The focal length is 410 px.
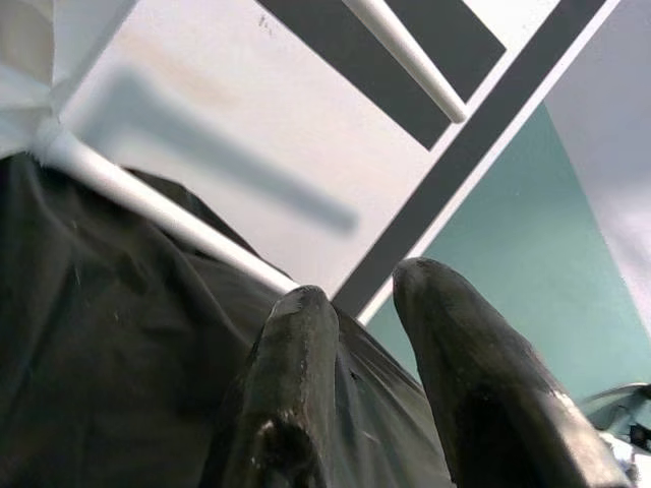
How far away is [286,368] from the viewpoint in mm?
65

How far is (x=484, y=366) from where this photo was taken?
0.202ft

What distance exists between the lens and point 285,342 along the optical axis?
0.071 m

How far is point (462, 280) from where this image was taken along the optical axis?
0.085 meters

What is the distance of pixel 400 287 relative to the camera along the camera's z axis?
0.310 feet

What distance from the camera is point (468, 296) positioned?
0.076 metres

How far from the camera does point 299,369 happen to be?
0.065 meters
